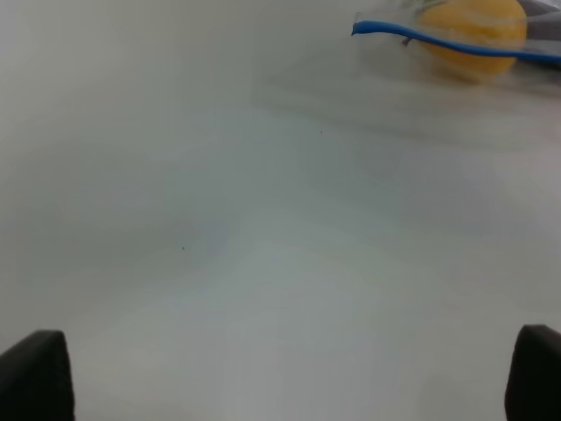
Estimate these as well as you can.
Along the viewing direction, how far away is the bag at (540, 50)? Use mm. Use a full sentence.
By my estimate, the bag at (540, 50) is 422 mm from the camera.

Along the viewing direction, how far away is the spot at (360, 372)? Use mm. Use a full sentence.
By my estimate, the spot at (360, 372) is 357 mm from the camera.

Along the viewing direction, how far away is the spot at (504, 365)? Use mm. Use a full sentence.
By my estimate, the spot at (504, 365) is 363 mm from the camera.

Along the viewing direction, how far away is the spot at (560, 262)? Use mm. Use a full sentence.
By my estimate, the spot at (560, 262) is 389 mm from the camera.

Along the viewing direction, how far away is the spot at (239, 243)? Use mm. Use a full sentence.
By my estimate, the spot at (239, 243) is 388 mm from the camera.

